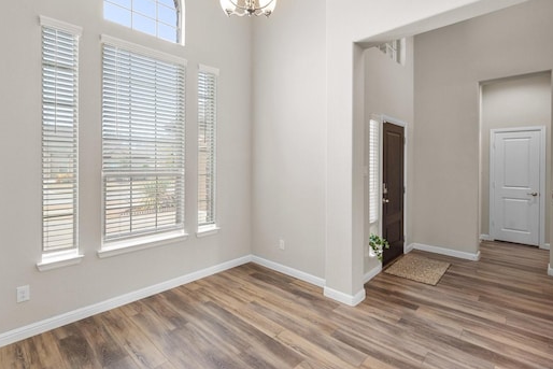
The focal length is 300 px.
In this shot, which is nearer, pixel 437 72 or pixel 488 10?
pixel 488 10

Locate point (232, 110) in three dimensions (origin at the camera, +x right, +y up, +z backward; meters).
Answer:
(-0.58, 0.99, -3.91)

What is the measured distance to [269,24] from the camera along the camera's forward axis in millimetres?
3874

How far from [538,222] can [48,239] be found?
22.9 ft

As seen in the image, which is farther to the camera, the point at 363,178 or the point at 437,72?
the point at 437,72

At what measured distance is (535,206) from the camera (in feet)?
17.5

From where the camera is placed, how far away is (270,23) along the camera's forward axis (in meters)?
3.86

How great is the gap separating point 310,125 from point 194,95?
1409 millimetres

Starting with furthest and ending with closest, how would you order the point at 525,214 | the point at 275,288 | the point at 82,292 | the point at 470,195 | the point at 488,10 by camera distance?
the point at 525,214 → the point at 470,195 → the point at 275,288 → the point at 82,292 → the point at 488,10

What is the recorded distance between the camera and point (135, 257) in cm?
310

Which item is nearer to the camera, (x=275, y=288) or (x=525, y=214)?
(x=275, y=288)

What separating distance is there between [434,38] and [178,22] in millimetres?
3902

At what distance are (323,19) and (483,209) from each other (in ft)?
15.7

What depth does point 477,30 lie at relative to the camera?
173 inches

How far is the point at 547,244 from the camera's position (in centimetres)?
525

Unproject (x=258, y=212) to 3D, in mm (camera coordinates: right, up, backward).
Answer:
(-255, -378, -4210)

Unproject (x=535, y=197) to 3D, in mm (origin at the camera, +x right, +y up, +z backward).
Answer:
(4410, -204, -5347)

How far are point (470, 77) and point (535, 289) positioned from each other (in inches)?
114

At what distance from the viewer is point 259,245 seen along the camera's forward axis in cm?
423

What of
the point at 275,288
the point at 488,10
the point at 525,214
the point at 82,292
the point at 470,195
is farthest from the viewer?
the point at 525,214

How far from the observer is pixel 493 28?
429 centimetres

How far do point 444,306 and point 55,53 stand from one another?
4.30 m

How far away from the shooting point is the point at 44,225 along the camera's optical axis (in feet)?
8.20
